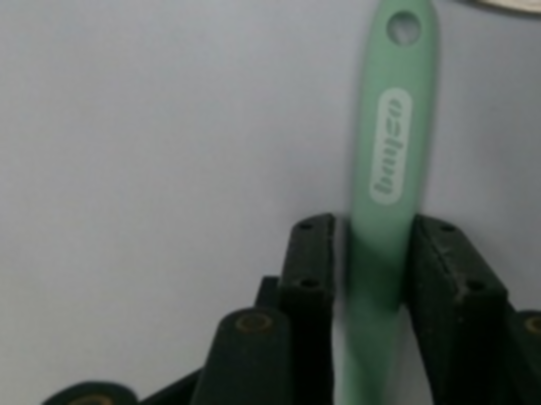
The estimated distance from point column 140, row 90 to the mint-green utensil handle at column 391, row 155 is 6.0 centimeters.
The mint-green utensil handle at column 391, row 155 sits 10.0 centimeters from the camera.
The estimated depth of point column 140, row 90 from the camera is 11.1 centimeters.
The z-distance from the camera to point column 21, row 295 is 12.4 centimeters.
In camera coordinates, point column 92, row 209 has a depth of 11.7 centimeters.
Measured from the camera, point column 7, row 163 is 11.8 centimeters away.
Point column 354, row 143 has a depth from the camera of 10.6 centimeters.
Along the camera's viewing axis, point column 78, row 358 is 12.4 centimeters out.
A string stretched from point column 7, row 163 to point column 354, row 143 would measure 8.4 centimeters.
